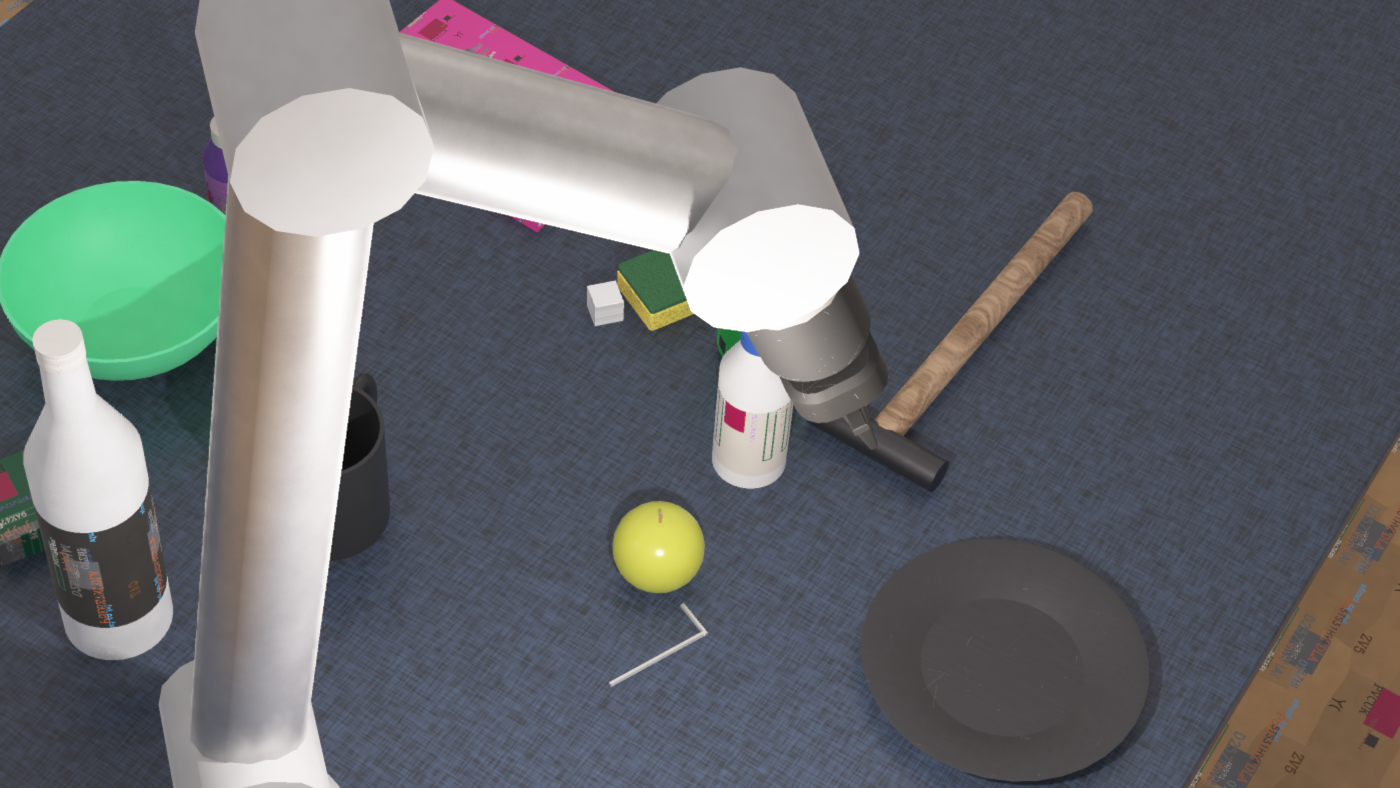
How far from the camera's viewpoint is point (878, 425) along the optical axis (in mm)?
1919

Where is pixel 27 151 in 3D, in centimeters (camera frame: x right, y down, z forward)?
(-54.9, -19.8, 208.8)

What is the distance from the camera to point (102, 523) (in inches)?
65.52

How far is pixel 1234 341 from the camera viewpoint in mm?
2024

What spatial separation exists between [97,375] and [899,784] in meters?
0.660

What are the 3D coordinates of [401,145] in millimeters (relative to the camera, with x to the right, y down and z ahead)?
(-135, -112, 1156)

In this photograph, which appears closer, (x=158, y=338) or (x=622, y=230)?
(x=622, y=230)

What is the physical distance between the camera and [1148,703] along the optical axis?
1804 millimetres

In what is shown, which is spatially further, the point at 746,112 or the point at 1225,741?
the point at 1225,741

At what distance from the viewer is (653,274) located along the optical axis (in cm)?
200.2

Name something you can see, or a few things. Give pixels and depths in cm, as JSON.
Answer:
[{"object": "bottle", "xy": [94, 508], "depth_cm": 165.0}]

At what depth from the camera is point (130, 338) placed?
77.30 inches

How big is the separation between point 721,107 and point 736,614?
24.05 inches

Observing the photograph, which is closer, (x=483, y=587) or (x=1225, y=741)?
(x=483, y=587)

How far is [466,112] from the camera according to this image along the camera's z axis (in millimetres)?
1190

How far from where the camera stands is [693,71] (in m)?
2.188

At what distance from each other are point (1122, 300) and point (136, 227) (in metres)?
0.781

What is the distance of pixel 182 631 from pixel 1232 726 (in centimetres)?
140.3
